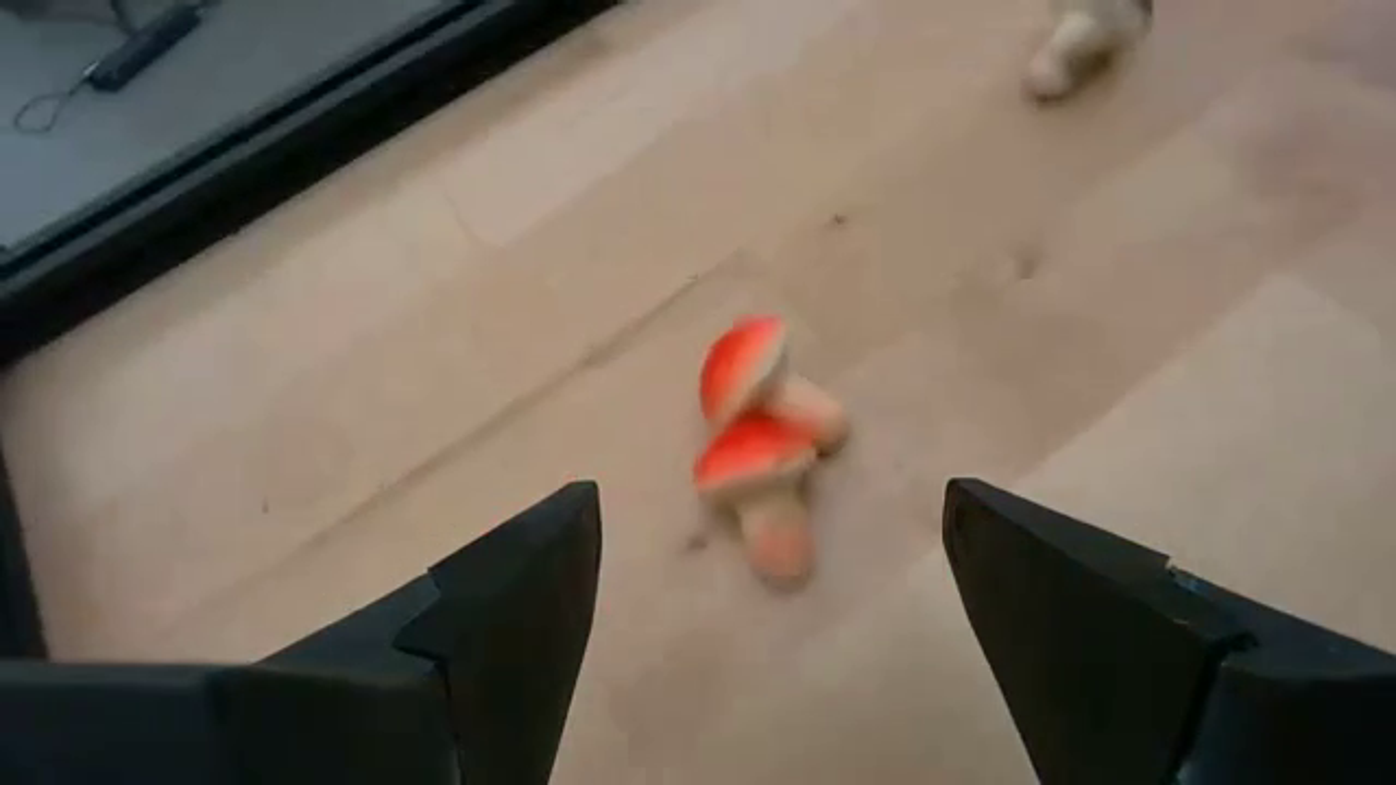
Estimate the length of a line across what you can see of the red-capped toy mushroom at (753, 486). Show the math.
Actual span ~ 3.5 cm
Opposite edges: (752, 567), (755, 412)
Span in the image = sqrt((755 - 752)**2 + (567 - 412)**2) = 155 px
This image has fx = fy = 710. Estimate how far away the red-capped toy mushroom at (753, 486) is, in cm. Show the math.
Depth = focal length * actual span / span in the image = 710 * 3.5 / 155 = 16.0 cm
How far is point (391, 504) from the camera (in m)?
0.180
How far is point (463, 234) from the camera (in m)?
0.214
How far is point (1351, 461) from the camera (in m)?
0.155
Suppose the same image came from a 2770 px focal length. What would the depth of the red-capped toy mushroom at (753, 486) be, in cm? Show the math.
Depth = focal length * actual span / span in the image = 2770 * 3.5 / 155 = 62.5 cm
